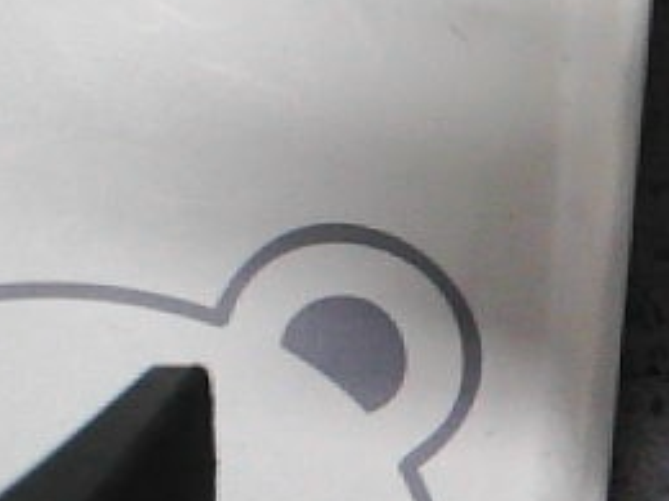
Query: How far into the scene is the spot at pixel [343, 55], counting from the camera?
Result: 0.164 metres.
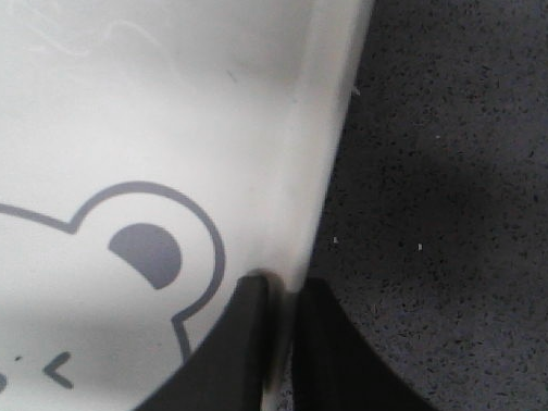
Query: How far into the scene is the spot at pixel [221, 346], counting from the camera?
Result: 0.087 metres.
